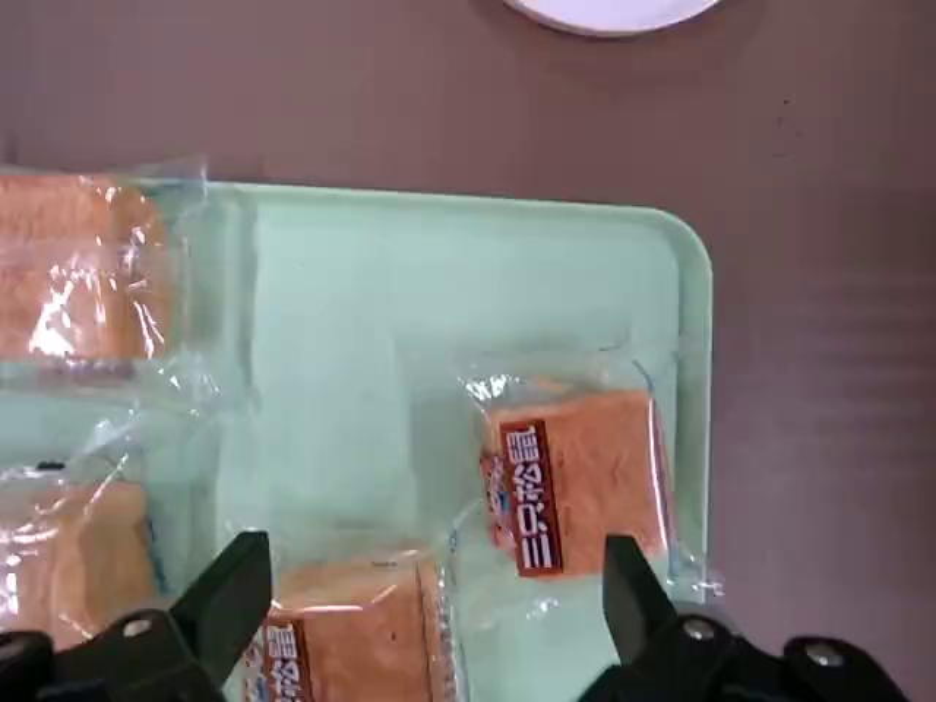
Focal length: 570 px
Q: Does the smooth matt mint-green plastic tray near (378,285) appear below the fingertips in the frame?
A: no
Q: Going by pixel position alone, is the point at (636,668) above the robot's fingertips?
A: no
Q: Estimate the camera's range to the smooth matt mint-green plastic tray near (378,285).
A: approx. 274 mm
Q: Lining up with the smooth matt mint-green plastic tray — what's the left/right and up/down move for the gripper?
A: left 38 mm and up 70 mm
